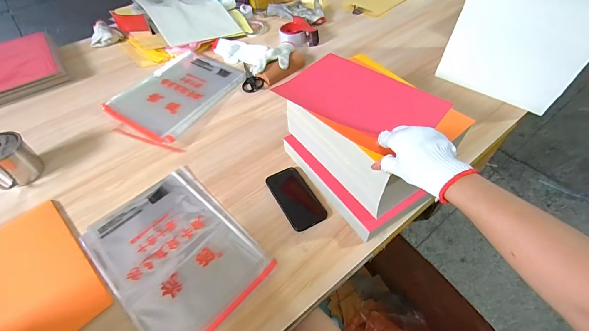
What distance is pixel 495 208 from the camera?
0.339 m

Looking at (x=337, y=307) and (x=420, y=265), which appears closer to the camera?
(x=420, y=265)

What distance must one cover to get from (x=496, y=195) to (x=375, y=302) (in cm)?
96.9

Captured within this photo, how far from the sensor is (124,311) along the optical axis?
52.2cm

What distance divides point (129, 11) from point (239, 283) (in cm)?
105.4

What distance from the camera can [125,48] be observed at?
107.0 centimetres

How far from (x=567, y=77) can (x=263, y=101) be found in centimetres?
76.1

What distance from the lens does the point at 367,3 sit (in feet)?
4.353

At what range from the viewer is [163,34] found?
1.000 metres

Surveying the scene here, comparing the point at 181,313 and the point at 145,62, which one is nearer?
the point at 181,313

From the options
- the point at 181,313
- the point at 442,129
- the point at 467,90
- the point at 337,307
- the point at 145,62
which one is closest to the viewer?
the point at 181,313

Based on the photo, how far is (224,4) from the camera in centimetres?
116.7

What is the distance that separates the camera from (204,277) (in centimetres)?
55.3

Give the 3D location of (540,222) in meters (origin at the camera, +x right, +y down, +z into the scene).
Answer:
(0.254, 0.059, 0.315)

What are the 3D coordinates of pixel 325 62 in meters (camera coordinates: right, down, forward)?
(0.071, -0.234, 0.691)

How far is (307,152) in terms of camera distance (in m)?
0.681

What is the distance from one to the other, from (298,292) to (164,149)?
18.72 inches

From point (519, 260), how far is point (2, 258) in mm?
770

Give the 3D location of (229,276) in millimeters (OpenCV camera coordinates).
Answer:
(-118, 202, 555)

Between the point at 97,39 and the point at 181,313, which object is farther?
the point at 97,39

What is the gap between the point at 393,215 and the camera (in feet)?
1.874

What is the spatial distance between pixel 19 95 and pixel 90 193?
50.5cm

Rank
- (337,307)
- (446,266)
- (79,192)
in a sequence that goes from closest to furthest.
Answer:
1. (79,192)
2. (337,307)
3. (446,266)
